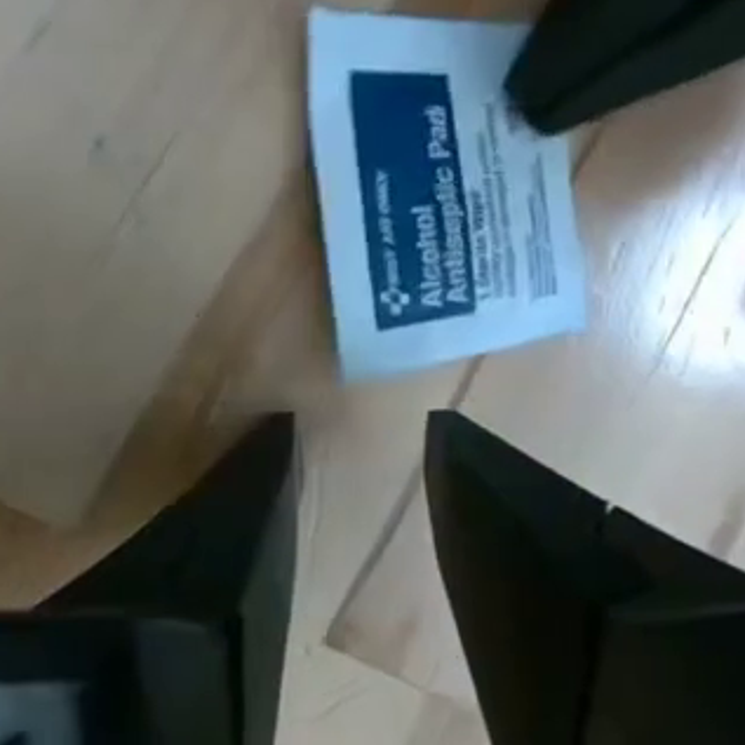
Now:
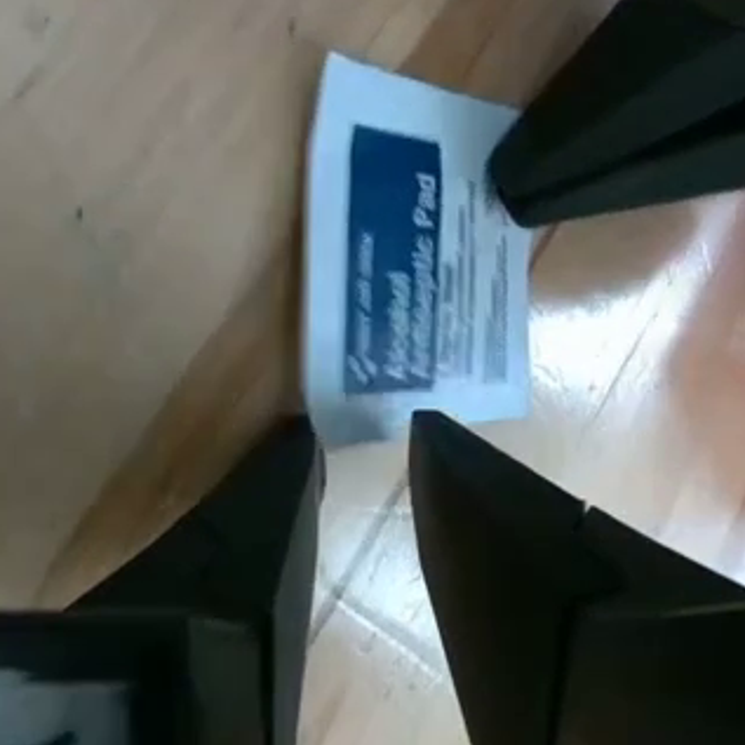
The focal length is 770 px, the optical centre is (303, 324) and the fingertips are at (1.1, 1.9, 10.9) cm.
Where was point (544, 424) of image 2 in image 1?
[610, 340]
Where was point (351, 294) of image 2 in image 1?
[371, 233]
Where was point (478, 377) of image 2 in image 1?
[525, 295]
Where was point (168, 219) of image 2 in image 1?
[181, 150]
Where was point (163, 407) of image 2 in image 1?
[186, 343]
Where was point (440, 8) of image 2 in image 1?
out of view
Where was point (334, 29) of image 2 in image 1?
out of view
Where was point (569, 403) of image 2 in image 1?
[638, 318]
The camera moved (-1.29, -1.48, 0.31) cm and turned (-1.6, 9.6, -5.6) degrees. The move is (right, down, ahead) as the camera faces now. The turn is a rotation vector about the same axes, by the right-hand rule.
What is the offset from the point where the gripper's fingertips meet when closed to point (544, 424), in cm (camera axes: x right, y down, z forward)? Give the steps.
Same point in image 1: (610, 340)
Lens distortion: small
Corrected for the turn = (610, 340) rotated by (1.6, -9.6, 5.6) degrees = (467, 340)
Parallax in y = 340 - 424 = -84 px
Pixels from centre = 340 - 324 = 16 px
Depth = (focal length * move down - pixels from centre * move ahead) / parallax = (770 * (-1.48) - 16 * 0.31) / (-84) = (-1139.6 - 4.96) / (-84) = -1144.56 / (-84) = 13.6 cm
Right of the camera = (x - centre x) * depth / focal length = (544 - 303) * 13.6 / 770 = 4.3 cm
Down from the camera = (y - centre y) * depth / focal length = (424 - 324) * 13.6 / 770 = 1.8 cm
From the fingertips = (right, down, depth) - fingertips = (4.3, 1.8, 13.6) - (1.1, 1.9, 10.9) = (3.2, -0.1, 2.7) cm
Between the fingers? no
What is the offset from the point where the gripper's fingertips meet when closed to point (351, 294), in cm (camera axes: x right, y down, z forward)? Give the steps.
Same point in image 1: (371, 233)
Lens distortion: small
Corrected for the turn = (371, 233) rotated by (1.6, -9.6, 5.6) degrees = (252, 212)
Parallax in x = 252 - 351 = -99 px
Pixels from centre = 252 - 303 = -51 px
Depth = (focal length * move right - pixels from centre * move ahead) / parallax = (770 * (-1.29) - (-51) * 0.31) / (-99) = (-993.3 - (-15.81)) / (-99) = -977.49 / (-99) = 9.9 cm
Right of the camera = (x - centre x) * depth / focal length = (351 - 303) * 9.9 / 770 = 0.6 cm
Down from the camera = (y - centre y) * depth / focal length = (294 - 324) * 9.9 / 770 = -0.4 cm
From the fingertips = (right, down, depth) - fingertips = (0.6, -0.4, 9.9) - (1.1, 1.9, 10.9) = (-0.5, -2.3, -1.0) cm
Between the fingers? no
